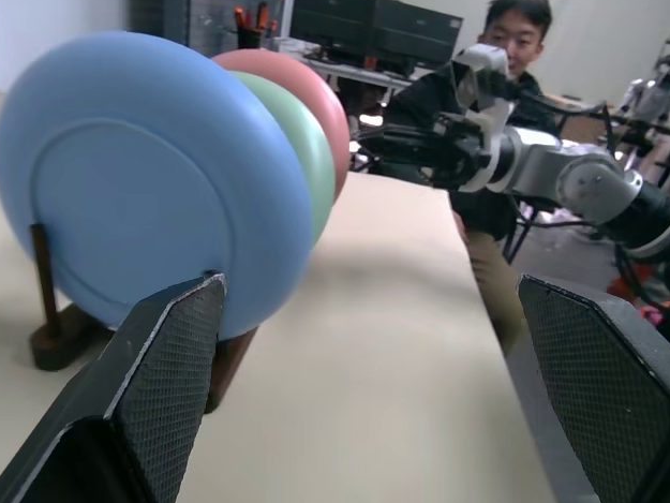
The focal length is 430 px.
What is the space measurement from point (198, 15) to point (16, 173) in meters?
0.865

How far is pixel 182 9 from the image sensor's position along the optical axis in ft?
2.940

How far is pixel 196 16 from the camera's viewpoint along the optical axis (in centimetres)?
92.5

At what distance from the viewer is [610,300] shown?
75 millimetres

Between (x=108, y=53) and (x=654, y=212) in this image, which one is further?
(x=654, y=212)

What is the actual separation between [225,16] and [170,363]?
1131 millimetres

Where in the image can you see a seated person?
[536, 114]

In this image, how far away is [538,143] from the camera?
1.319 ft

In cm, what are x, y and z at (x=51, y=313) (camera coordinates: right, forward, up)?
(-17.9, 26.2, -3.9)

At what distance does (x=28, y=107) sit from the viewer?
204mm

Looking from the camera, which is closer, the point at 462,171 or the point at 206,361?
the point at 206,361

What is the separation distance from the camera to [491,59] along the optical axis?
0.375m

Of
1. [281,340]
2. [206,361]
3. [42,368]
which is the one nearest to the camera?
[206,361]

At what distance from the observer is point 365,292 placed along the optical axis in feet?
1.368

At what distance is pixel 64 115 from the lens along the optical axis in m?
0.201

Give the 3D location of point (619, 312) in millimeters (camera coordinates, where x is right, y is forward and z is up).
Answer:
(49, 72, -11)

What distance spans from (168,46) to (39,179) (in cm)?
10.3

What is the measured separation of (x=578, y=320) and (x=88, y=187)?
23.0 centimetres
